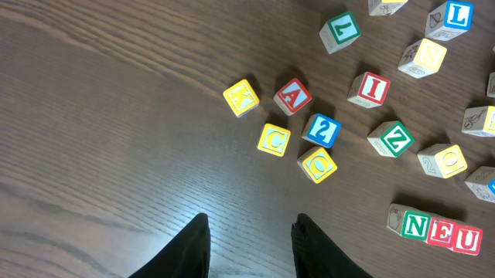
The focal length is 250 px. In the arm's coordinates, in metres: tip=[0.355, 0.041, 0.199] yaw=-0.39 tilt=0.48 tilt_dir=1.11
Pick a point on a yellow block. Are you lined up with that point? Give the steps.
Yellow block: pixel (243, 100)
Where the gripper would land: (241, 171)
Gap right in the picture ≈ 0.000 m
Gap up in the picture ≈ 0.080 m
Picture right, in the arm's axes = (cos(yaw), sin(yaw)) = (cos(-0.39), sin(-0.39)) = (0.925, -0.380)
Picture up, in the arm's axes = (-sin(yaw), cos(yaw)) = (0.380, 0.925)
Move = gap right × picture right + gap up × picture up = 0.000 × (0.925, -0.380) + 0.080 × (0.380, 0.925) = (0.030, 0.074) m
New position = tip + move = (0.355, 0.041) + (0.030, 0.074) = (0.385, 0.115) m
Distance to move = √(0.030² + 0.074²) = 0.080 m
Lined up (within 0.02 m)? 0.080 ≥ 0.02, so no
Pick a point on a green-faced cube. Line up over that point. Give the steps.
Green-faced cube: pixel (341, 32)
Where the gripper would land: (241, 171)
Gap right in the picture ≈ 0.106 m
Gap up in the picture ≈ 0.157 m
Picture right, in the arm's axes = (cos(yaw), sin(yaw)) = (cos(-0.39), sin(-0.39)) = (0.925, -0.380)
Picture up, in the arm's axes = (-sin(yaw), cos(yaw)) = (0.380, 0.925)
Move = gap right × picture right + gap up × picture up = 0.106 × (0.925, -0.380) + 0.157 × (0.380, 0.925) = (0.158, 0.105) m
New position = tip + move = (0.355, 0.041) + (0.158, 0.105) = (0.513, 0.146) m
Distance to move = √(0.158² + 0.105²) = 0.190 m
Already lined up (within 0.02 m)? 0.190 ≥ 0.02, so no
